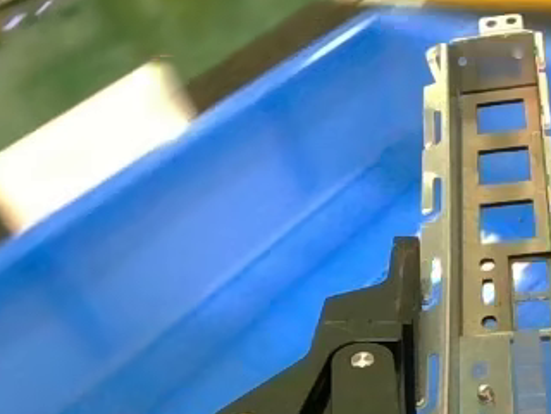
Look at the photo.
Input: Estimate the true distance between the point at (369, 18) and the point at (71, 382). Measure in cm.
Output: Around 21.6 cm.
Input: Order the point at (372, 394) and the point at (369, 18) by distance to the camera: which is closest?
Output: The point at (372, 394) is closer.
Input: What's the difference between how far the point at (476, 0) is and how far the point at (324, 50) is from the camera? Measure in cm.
Output: The point at (476, 0) is 30.7 cm farther back.
Input: How much distance separates the camera from the point at (467, 78)? Measure in cm.
Output: That's 18.7 cm.
Input: From where this photo was taken, how far away is the point at (71, 382)? Measure in cm.
Output: Approximately 32.4 cm.
Input: What's the depth to the point at (105, 357)? Measure in cm.
Output: Maybe 33.2 cm.
